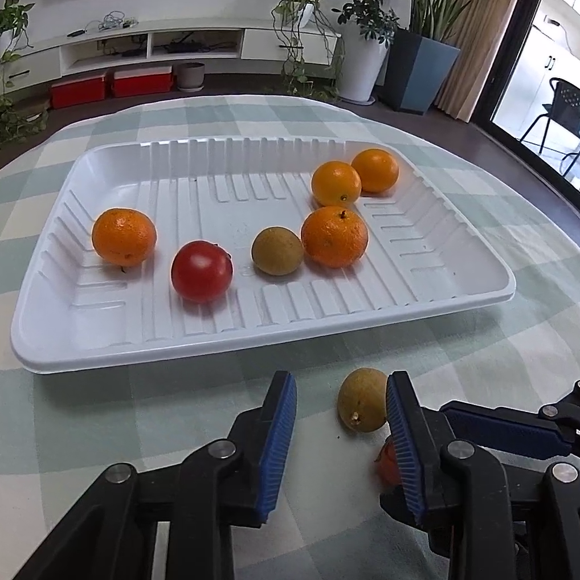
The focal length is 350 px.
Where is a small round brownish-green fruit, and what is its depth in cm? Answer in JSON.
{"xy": [362, 399], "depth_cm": 13.2}
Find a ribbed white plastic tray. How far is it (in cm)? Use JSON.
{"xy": [260, 333], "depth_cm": 12.8}
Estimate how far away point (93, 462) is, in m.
0.101
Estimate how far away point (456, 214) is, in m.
0.232
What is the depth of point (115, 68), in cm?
124.0
